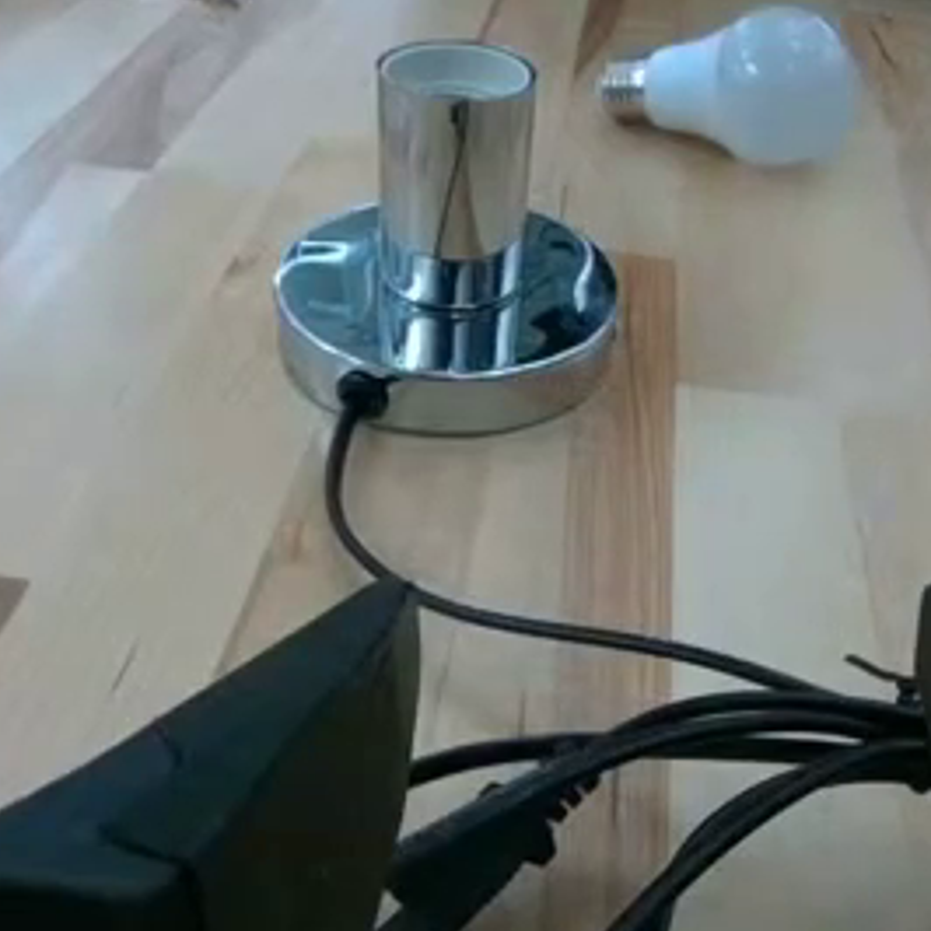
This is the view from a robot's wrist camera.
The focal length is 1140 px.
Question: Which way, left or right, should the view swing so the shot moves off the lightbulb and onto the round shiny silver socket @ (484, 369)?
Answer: left

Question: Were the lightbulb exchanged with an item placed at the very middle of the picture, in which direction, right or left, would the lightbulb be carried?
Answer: left

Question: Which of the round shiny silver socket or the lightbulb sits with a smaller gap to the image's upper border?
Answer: the lightbulb

